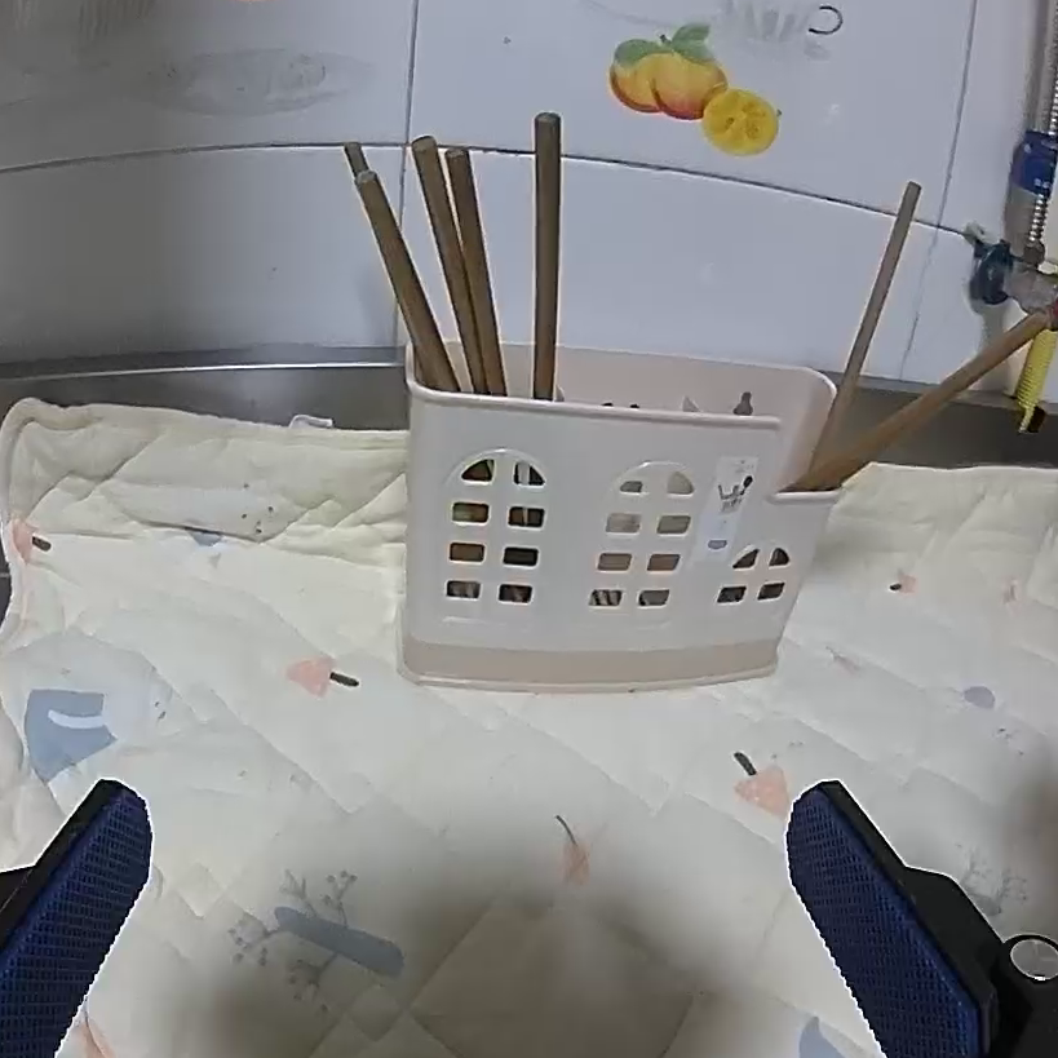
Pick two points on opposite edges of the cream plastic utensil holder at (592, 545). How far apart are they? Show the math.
Physical size ≈ 15.2 cm
Edge pixels: (614, 688), (626, 355)
Size in pixels = √((626 - 614)² + (688 - 355)²) = 333 px
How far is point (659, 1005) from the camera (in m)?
0.235
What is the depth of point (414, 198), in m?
0.365
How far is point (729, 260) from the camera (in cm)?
40.6
